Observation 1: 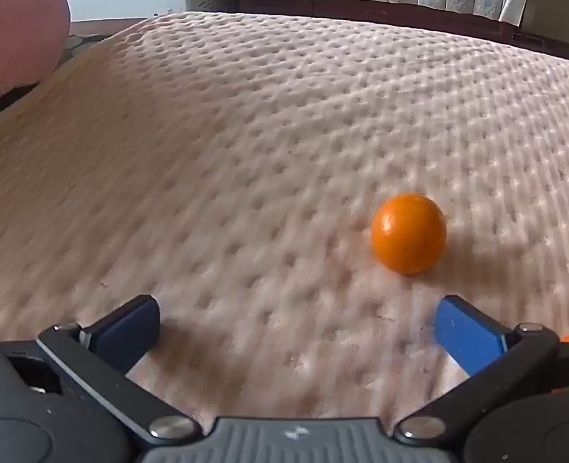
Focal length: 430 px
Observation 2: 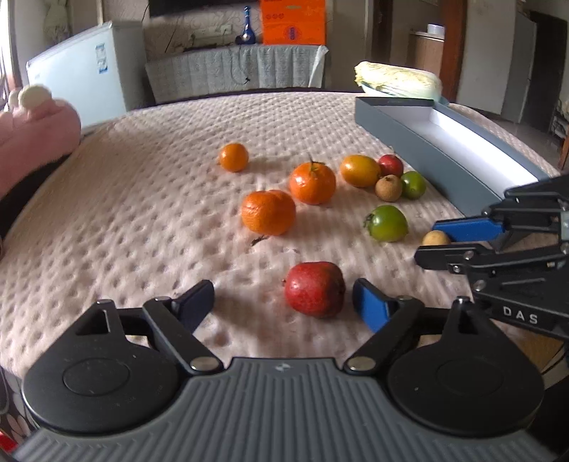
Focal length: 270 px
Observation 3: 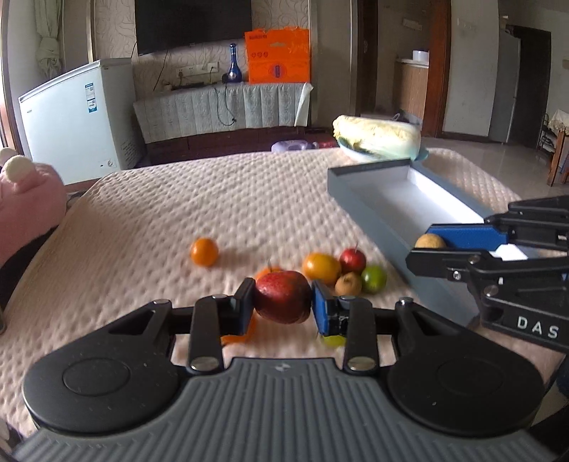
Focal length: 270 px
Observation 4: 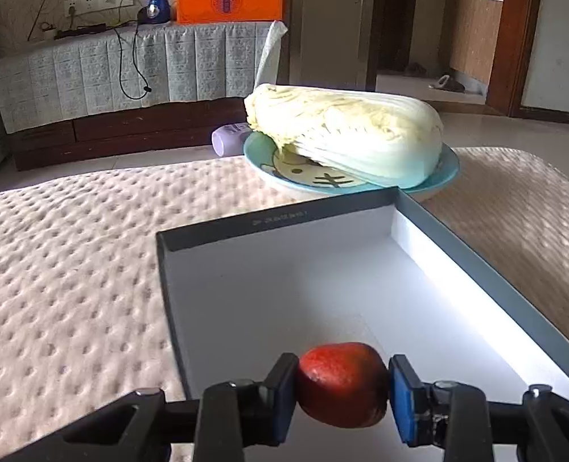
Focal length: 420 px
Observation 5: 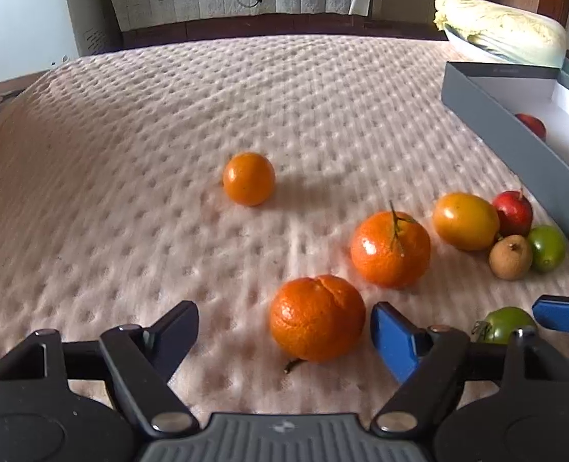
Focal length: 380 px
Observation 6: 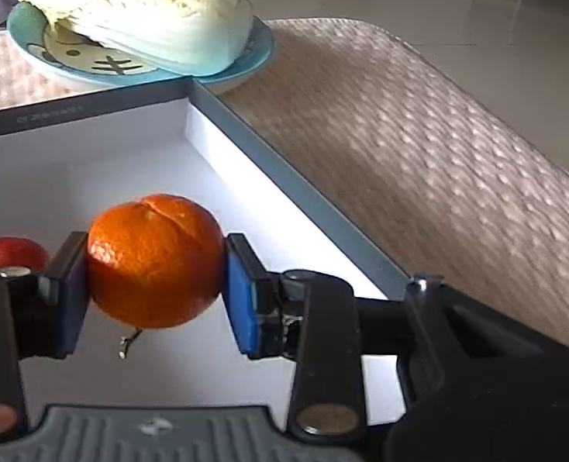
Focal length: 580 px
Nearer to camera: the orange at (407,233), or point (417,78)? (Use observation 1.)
orange at (407,233)
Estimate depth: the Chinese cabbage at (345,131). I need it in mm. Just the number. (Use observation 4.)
363
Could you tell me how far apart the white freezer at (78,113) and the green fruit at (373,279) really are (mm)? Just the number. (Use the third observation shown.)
1925
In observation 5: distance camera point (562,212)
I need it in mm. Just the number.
207
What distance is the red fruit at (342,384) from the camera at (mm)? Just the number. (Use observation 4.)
123
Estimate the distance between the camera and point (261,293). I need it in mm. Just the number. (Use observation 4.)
268
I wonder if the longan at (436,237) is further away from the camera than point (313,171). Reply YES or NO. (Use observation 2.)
NO
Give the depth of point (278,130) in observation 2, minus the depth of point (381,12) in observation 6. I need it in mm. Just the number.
-1817
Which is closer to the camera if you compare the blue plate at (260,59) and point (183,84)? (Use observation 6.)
point (183,84)
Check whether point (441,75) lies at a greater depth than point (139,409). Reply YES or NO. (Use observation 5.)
YES
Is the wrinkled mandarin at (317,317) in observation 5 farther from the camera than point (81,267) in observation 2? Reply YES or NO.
NO
